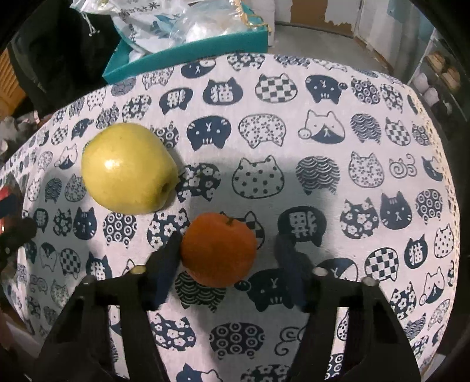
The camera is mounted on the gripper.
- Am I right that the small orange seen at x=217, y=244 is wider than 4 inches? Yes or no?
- no
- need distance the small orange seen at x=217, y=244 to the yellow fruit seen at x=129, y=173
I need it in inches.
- 2.7 inches
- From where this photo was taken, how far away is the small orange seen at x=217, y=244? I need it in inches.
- 3.6 inches
